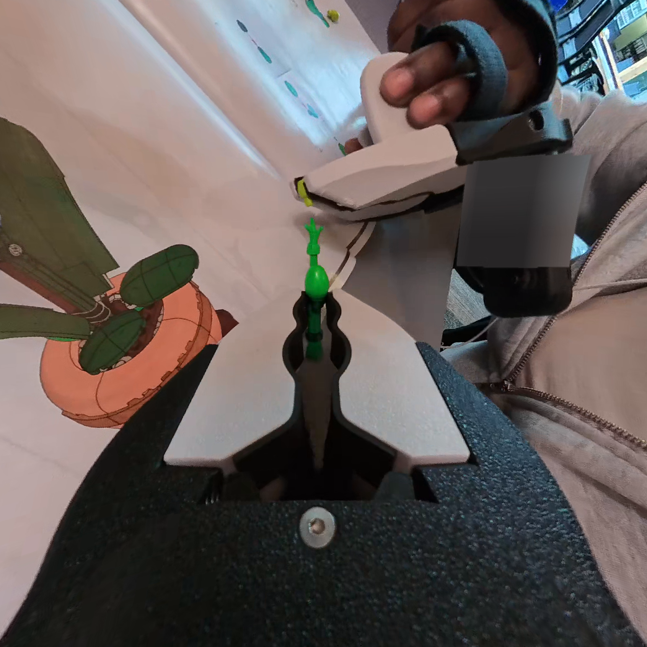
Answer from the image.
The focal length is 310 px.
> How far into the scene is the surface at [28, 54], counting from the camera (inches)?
3.7 in
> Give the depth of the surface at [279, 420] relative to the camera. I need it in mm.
72 mm
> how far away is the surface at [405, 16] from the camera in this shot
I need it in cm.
13.9 cm
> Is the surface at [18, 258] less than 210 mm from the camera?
Yes
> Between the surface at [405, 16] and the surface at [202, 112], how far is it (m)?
0.104 m
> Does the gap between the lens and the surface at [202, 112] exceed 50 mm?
Yes
